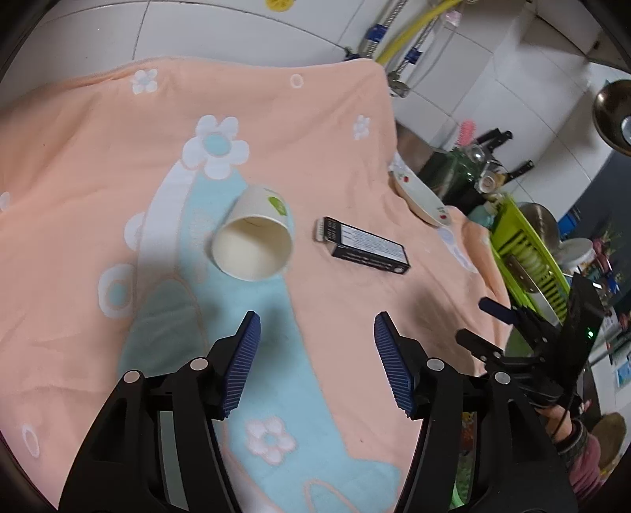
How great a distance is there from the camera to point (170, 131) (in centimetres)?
22.7

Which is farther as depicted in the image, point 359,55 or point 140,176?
point 359,55

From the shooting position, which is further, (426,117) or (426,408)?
(426,117)

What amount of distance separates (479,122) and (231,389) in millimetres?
919

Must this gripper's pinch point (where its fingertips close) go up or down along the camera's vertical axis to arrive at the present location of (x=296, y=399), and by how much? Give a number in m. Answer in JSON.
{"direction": "down", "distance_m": 0.082}

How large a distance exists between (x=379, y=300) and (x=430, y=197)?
16.25 inches

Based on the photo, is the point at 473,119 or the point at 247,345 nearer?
the point at 247,345

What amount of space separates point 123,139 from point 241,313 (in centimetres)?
23.4

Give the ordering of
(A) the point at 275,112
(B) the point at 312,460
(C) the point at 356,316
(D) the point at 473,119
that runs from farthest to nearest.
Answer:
(D) the point at 473,119, (A) the point at 275,112, (C) the point at 356,316, (B) the point at 312,460

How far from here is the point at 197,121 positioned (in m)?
0.248

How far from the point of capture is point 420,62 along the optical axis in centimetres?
46.1

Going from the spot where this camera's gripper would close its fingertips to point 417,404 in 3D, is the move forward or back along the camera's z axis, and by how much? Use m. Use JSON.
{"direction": "back", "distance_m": 0.069}

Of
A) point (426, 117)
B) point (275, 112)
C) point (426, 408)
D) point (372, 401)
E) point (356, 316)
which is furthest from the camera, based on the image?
point (426, 117)

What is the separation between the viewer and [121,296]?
0.153m

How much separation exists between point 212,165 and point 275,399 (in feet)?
0.943

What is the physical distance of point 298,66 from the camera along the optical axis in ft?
1.027

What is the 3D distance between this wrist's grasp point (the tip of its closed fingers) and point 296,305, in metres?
0.102

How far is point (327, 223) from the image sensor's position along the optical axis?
29.9cm

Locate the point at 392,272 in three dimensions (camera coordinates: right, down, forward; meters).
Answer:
(0.103, 0.023, 0.322)

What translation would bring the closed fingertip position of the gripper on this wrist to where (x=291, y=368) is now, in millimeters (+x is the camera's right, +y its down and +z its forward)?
(-22, 60, 58)

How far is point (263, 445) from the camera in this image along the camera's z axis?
137 millimetres

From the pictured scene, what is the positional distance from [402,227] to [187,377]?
40.0 cm

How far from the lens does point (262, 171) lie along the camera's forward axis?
0.336 meters

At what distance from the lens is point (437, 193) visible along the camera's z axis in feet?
2.049

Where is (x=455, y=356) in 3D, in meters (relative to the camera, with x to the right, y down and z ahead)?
(0.190, 0.140, 0.275)

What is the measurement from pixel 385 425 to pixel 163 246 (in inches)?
10.74

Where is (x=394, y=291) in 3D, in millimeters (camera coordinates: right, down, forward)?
(99, 47, 301)
